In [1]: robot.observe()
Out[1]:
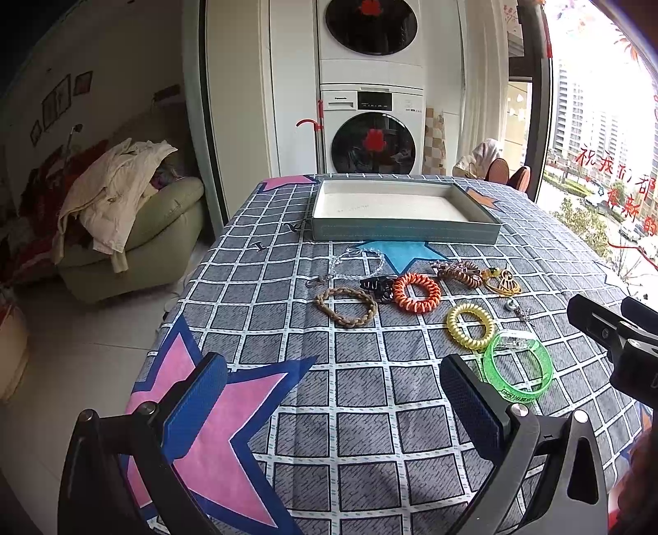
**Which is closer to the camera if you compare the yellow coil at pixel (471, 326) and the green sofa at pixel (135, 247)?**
yellow coil

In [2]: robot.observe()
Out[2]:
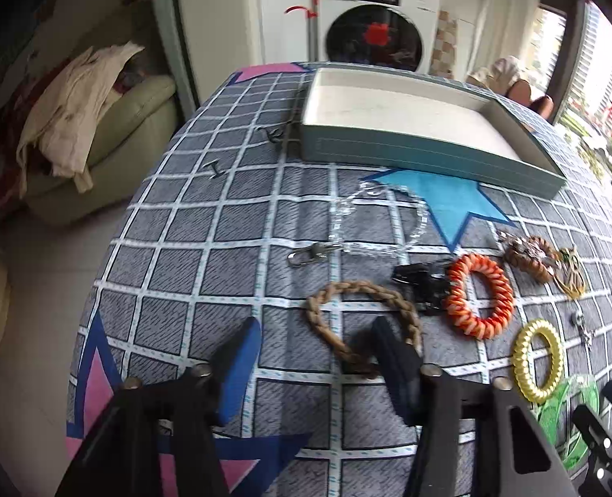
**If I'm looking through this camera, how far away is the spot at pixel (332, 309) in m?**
0.131

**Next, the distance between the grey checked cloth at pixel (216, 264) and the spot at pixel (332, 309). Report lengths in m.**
0.078

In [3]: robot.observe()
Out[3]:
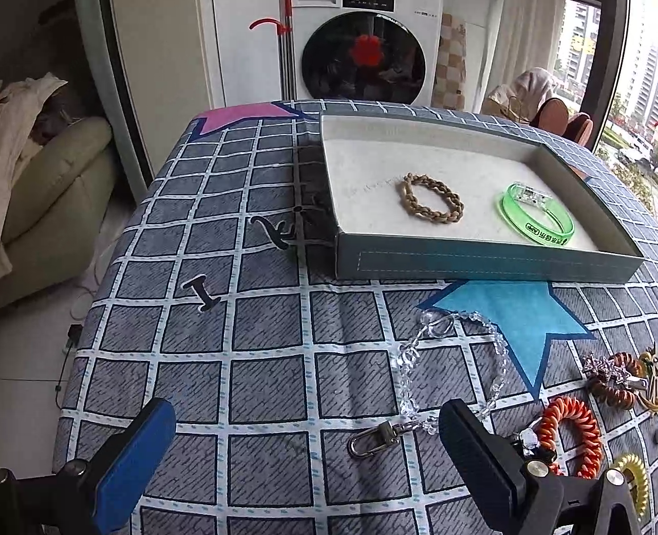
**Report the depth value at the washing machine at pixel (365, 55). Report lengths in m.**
1.038

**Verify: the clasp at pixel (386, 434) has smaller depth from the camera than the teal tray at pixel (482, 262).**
Yes

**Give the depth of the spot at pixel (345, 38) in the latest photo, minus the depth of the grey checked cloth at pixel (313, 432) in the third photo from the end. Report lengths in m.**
0.826

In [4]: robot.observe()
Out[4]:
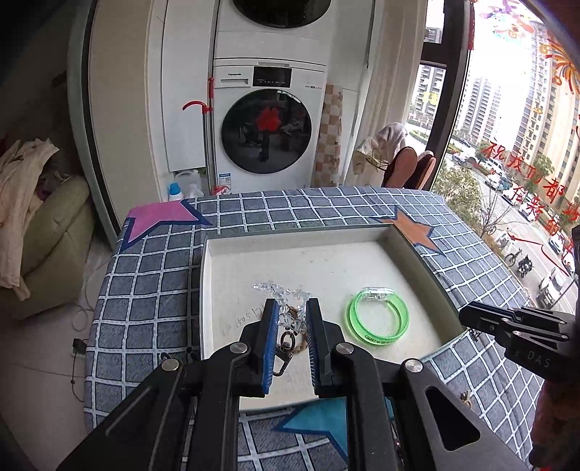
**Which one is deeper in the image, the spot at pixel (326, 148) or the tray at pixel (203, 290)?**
spot at pixel (326, 148)

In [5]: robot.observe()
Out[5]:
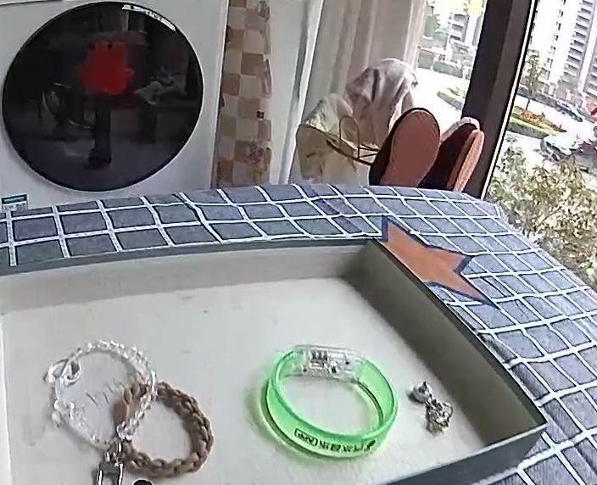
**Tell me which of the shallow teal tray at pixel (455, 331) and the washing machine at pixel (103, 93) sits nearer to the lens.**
shallow teal tray

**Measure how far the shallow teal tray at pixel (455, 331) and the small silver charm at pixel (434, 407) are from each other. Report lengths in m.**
0.063

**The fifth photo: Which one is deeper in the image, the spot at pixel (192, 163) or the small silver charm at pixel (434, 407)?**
spot at pixel (192, 163)

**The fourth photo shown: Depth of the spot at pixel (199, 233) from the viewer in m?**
0.332

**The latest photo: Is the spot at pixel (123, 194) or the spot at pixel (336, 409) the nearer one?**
spot at pixel (336, 409)

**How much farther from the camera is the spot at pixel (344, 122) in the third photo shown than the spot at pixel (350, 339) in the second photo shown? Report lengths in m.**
0.196

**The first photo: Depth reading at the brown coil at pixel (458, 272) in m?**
0.257

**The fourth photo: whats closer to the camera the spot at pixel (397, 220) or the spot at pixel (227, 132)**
spot at pixel (397, 220)

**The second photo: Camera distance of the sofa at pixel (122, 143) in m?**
0.674

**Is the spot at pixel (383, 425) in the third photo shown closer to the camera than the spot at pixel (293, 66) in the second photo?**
Yes

